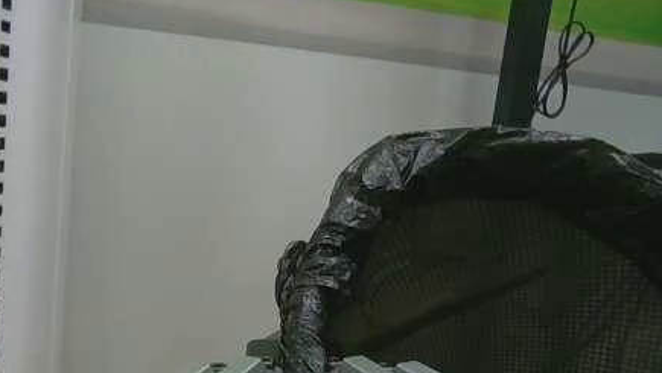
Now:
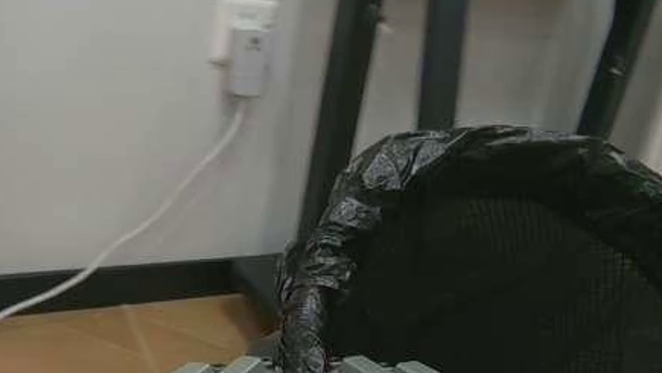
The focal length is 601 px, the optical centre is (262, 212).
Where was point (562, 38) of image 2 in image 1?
out of view
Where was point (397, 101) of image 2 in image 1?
hidden
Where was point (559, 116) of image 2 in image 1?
out of view
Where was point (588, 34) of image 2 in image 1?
out of view
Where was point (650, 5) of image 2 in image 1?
out of view
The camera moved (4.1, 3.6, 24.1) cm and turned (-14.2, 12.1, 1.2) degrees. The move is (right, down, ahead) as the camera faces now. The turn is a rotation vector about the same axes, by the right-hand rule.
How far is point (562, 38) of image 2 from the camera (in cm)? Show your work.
Match in image 1: out of view, so can't triangulate
Estimated depth ≈ 103.2 cm
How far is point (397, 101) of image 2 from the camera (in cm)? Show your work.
Match in image 1: hidden, so can't triangulate
Estimated depth ≈ 93.6 cm
